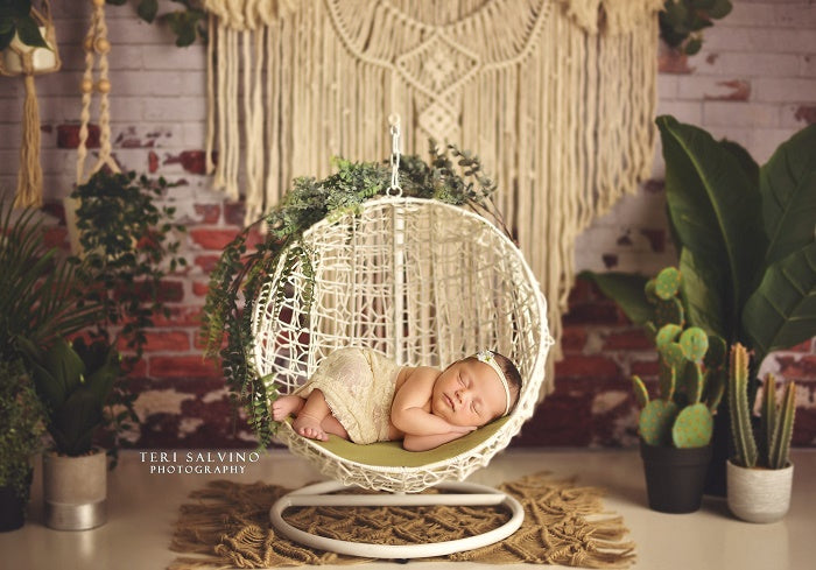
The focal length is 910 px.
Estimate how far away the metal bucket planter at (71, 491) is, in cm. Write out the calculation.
Endpoints: (75, 456), (75, 531)
Physical size ≈ 19.2 cm
Size in pixels = 531 − 456 = 75 px
Distance = focal length × physical size / size in pixels = 910 × 19.2 / 75 = 233.0 cm
